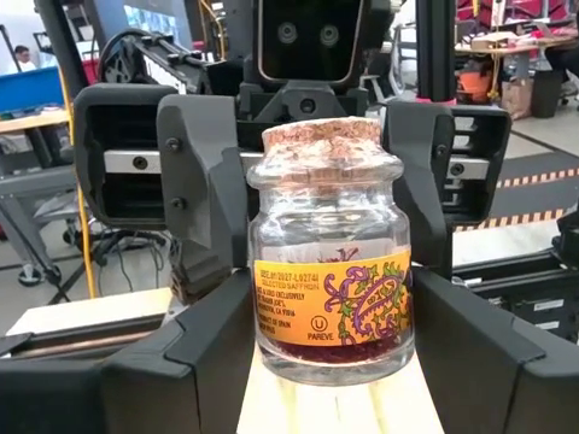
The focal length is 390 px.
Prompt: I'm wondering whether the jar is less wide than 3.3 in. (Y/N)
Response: Y

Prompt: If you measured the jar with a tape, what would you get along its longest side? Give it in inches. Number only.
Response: 2.3

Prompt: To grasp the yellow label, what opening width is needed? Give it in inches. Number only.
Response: 0.7

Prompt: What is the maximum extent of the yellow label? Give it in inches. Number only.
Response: 1.4

